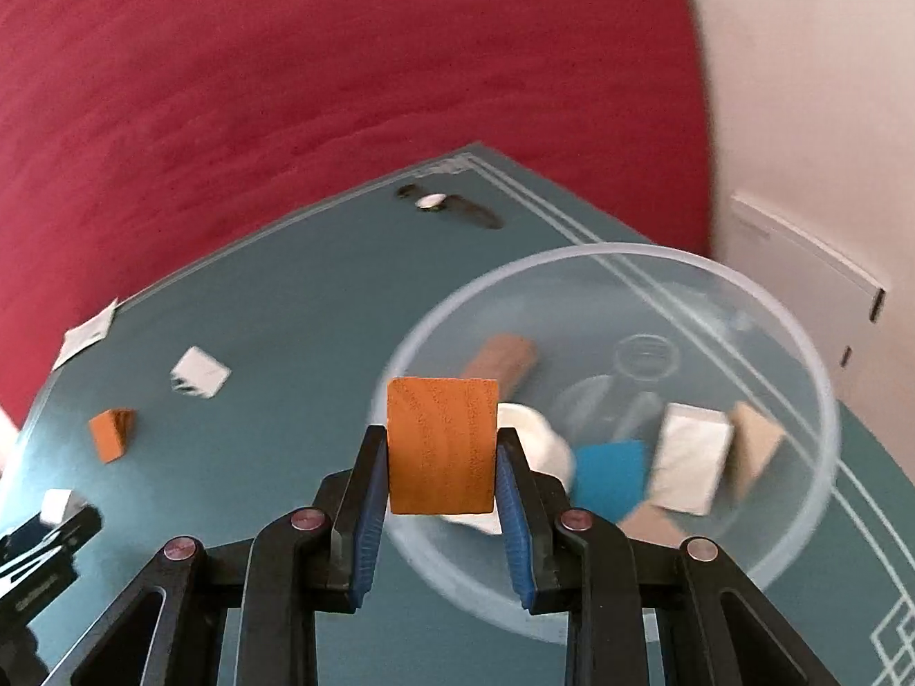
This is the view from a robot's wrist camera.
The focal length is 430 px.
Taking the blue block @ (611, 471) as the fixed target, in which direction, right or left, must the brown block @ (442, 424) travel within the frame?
right
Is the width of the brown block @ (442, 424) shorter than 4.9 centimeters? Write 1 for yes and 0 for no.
1
